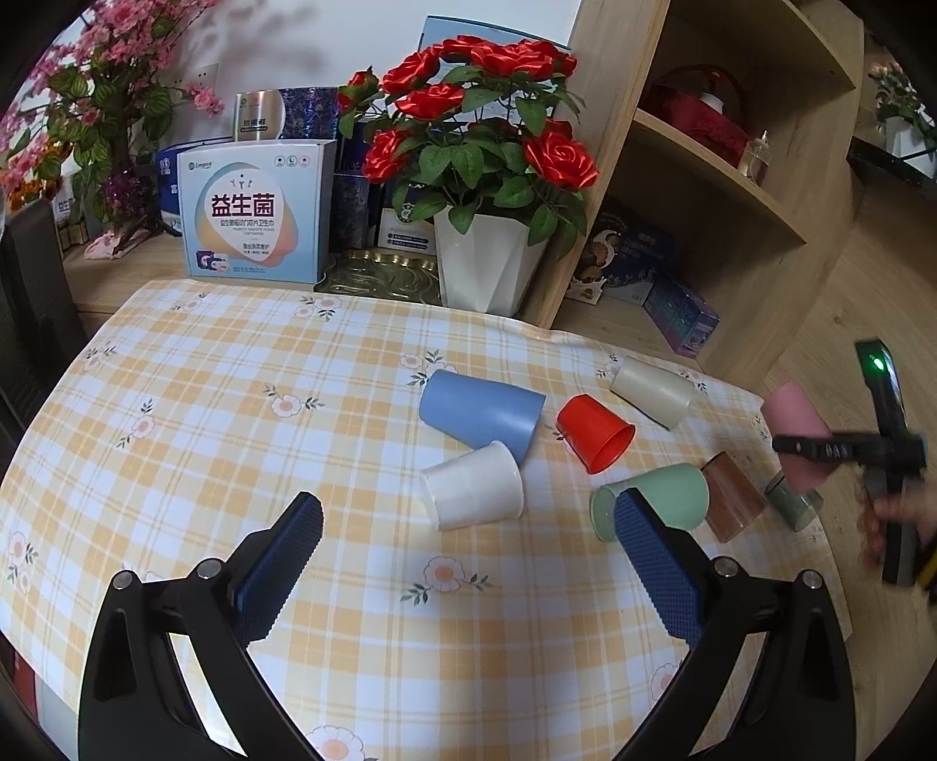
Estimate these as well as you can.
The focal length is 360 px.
Is the white pot at <486, 265> narrow enough to fit between gripper fingers opened all the way to 0.05 m? Write 1 for yes and 0 for no.
0
right or left: where does the blue cup at <476, 410> have to go to get to the brown cup at <737, 503>?
right
In relation to the brown cup at <737, 503>, is the white pot at <486, 265> right or left in the image?
left
In the robot's view, is the blue cup at <476, 410> narrower than 0.035 m? Write 1 for yes and 0 for no.
0
is the white pot at <486, 265> closer to the camera than the white cup at <479, 487> or farther? one word please
farther
